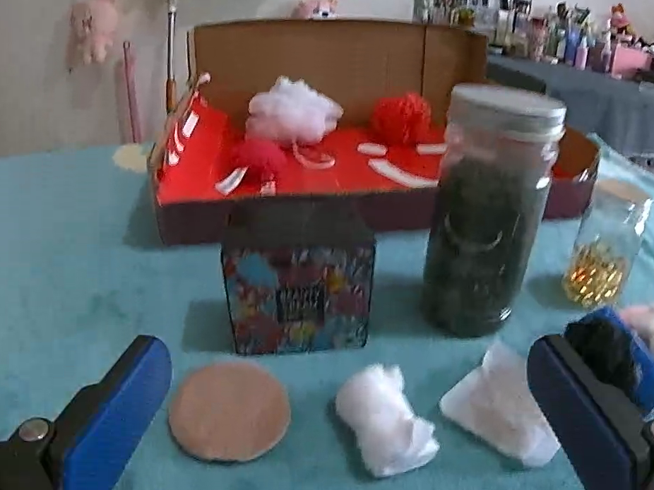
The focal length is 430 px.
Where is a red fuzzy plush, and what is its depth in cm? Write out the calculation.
Pixel: (400, 121)
Opposite edges: (401, 96), (401, 145)
Size in pixels = 145 - 96 = 49 px
True size ≈ 5.6 cm
Distance = focal length · true size / size in pixels = 430 · 5.6 / 49 = 49.1 cm
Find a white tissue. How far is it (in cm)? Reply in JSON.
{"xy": [395, 440], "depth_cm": 14.9}
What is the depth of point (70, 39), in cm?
119.4
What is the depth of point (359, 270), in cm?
19.4
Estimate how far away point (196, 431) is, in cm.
15.5
